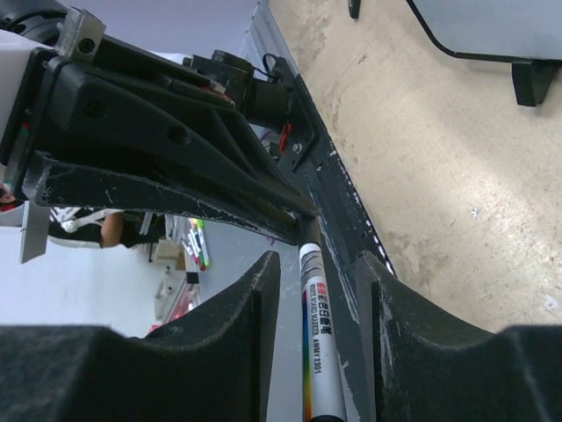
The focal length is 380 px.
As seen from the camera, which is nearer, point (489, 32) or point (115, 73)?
point (115, 73)

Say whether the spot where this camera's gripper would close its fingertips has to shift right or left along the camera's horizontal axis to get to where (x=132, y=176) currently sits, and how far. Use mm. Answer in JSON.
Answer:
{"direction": "left", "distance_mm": 77}

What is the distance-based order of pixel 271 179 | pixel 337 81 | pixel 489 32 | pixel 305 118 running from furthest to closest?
1. pixel 305 118
2. pixel 337 81
3. pixel 489 32
4. pixel 271 179

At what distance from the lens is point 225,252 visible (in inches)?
28.64

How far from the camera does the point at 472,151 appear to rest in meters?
0.28

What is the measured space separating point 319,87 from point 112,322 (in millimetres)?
2809

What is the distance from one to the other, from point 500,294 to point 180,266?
285.4cm

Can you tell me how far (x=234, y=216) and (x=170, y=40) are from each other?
2.179 feet

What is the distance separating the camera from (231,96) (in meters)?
0.48

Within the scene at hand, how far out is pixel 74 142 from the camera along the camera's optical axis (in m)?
0.16

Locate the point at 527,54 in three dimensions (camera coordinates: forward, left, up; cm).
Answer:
(22.2, -15.4, 9.8)

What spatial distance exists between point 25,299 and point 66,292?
23.6 centimetres

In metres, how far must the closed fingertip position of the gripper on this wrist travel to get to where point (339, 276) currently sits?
0.27

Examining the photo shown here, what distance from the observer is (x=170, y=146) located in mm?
166

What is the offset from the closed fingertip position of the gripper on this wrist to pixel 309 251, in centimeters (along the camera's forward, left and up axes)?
(1.9, 0.2, 1.0)

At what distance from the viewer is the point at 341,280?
405mm

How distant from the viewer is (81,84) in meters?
0.14

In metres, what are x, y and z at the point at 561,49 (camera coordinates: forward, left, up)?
(0.200, -0.160, 0.092)

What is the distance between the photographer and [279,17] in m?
0.64

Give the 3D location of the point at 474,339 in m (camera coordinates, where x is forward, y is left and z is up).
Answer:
(0.072, -0.039, -0.026)

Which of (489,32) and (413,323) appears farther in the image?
(489,32)

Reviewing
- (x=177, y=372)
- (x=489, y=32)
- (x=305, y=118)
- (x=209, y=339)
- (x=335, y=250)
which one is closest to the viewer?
(x=177, y=372)

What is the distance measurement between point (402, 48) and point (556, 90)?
169 millimetres

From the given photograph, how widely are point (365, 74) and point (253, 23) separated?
411 mm

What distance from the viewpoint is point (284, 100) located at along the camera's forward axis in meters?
0.53

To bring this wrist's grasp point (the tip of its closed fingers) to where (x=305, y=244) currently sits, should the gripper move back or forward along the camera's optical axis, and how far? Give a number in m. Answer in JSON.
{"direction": "forward", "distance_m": 0.027}

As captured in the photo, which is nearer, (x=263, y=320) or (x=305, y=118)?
(x=263, y=320)
